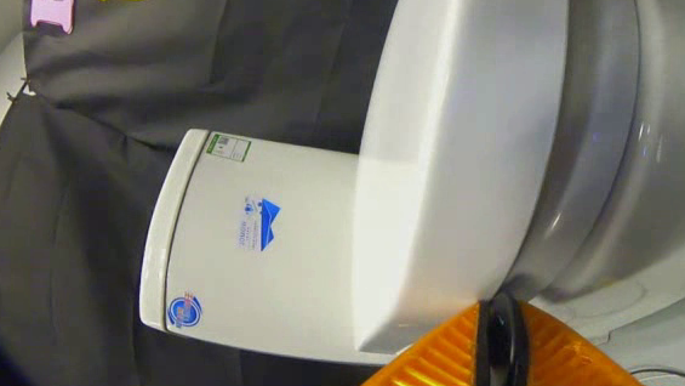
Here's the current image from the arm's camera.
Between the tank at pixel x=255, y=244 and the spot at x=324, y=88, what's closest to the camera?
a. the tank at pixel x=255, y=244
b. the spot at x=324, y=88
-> a
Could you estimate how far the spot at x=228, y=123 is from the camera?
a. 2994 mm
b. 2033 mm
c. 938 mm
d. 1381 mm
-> d
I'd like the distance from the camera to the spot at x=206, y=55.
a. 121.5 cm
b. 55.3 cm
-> a
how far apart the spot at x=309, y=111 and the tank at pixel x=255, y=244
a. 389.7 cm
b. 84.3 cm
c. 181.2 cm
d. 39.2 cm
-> b
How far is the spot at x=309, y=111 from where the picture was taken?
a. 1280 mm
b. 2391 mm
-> a
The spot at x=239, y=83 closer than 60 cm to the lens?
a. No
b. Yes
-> a
